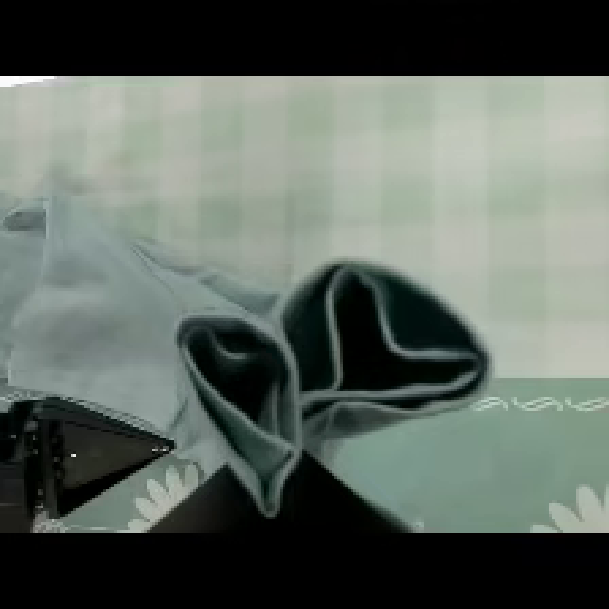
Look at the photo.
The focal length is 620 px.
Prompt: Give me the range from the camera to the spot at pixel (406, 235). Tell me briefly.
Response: Estimated at 48.3 cm.

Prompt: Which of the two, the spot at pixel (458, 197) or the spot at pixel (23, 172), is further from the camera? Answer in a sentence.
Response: The spot at pixel (23, 172) sits farther back.

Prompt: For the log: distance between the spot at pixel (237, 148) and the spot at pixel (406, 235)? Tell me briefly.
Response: Somewhere around 16.6 cm.

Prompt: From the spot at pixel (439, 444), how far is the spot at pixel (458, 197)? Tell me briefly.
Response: Best guess: 18.7 cm.

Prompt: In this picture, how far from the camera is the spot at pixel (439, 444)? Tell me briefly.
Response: Close to 45.9 cm.

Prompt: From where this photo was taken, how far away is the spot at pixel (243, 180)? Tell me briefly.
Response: 53.2 cm or so.

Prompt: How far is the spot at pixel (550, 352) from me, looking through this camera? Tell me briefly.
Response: About 44.2 cm.

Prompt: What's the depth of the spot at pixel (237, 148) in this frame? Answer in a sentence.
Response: It's 53.6 cm away.

